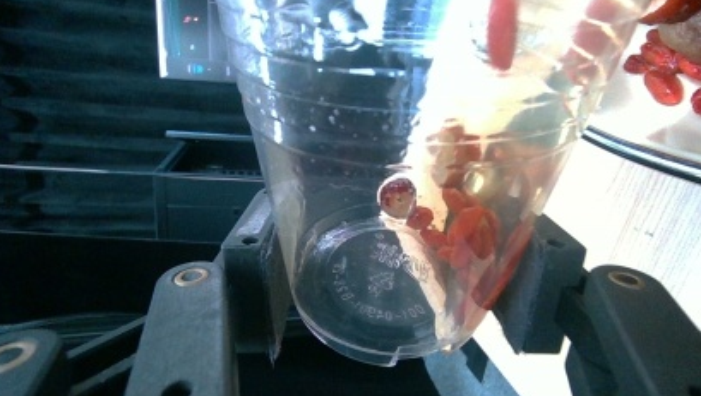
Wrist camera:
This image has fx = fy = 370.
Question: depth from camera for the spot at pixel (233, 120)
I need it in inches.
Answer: Depth: 71.0 inches.

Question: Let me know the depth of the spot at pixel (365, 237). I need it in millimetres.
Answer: Roughly 68 millimetres.

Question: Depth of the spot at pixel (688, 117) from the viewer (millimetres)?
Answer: It's about 106 millimetres away.

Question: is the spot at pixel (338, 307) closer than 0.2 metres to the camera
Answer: yes

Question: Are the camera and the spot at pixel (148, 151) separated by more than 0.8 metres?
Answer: yes

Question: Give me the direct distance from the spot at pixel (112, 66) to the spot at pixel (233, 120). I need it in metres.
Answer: About 0.570 metres apart.

